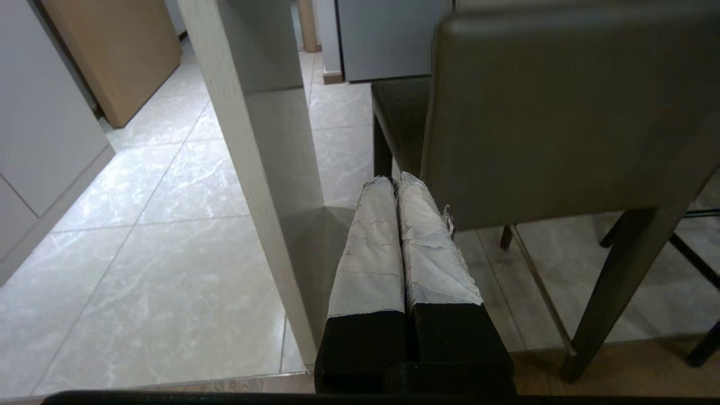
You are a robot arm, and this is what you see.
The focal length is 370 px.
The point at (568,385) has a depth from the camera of 846mm.
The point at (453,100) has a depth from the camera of 355mm.
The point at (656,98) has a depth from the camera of 382mm.
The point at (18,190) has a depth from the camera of 1259mm.
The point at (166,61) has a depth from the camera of 2497mm.
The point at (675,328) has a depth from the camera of 929mm.
